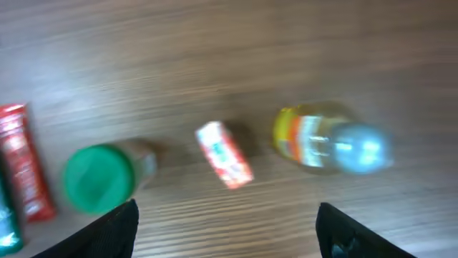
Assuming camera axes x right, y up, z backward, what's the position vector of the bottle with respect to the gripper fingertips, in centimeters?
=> (6.5, 2.7, -5.7)
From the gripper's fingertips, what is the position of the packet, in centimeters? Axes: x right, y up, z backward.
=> (-0.1, -0.3, -15.2)
